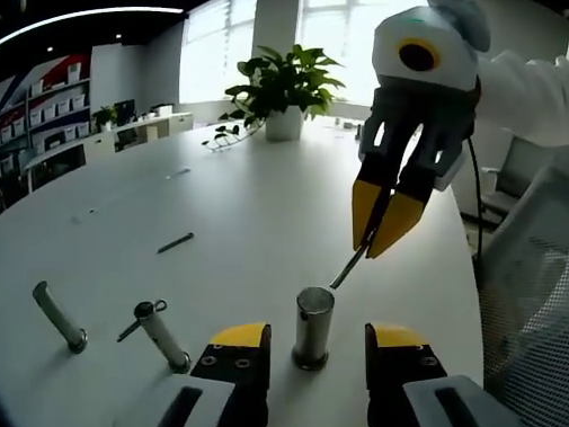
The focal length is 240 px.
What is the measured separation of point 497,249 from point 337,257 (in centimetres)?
20.4

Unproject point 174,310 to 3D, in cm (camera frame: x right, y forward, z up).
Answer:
(-10.0, 18.3, -8.3)

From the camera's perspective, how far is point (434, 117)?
134mm

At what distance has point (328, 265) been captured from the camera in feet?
0.788

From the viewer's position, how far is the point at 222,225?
0.309m

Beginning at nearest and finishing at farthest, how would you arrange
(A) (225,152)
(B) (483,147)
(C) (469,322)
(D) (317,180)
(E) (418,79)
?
(E) (418,79) < (C) (469,322) < (D) (317,180) < (A) (225,152) < (B) (483,147)

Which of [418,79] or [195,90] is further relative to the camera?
[195,90]

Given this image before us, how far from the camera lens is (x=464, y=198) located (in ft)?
6.128

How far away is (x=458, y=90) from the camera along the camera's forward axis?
11.1 cm

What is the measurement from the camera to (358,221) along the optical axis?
0.498ft

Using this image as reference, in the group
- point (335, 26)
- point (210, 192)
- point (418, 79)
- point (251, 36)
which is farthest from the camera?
point (251, 36)

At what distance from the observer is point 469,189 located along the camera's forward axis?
5.946ft

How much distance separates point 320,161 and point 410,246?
1.217 ft

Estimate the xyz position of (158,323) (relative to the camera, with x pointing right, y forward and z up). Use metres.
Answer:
(-0.074, 0.112, -0.061)

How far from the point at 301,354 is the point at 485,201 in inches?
65.83

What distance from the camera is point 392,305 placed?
7.32 inches

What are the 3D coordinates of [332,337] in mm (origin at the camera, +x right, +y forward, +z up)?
(35, 163, -95)

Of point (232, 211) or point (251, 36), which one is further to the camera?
point (251, 36)

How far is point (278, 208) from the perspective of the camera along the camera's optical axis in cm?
35.2

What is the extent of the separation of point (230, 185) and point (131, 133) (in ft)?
12.870

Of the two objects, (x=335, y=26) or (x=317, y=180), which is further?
(x=335, y=26)

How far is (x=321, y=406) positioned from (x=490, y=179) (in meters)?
2.401

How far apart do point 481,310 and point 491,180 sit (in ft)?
7.246
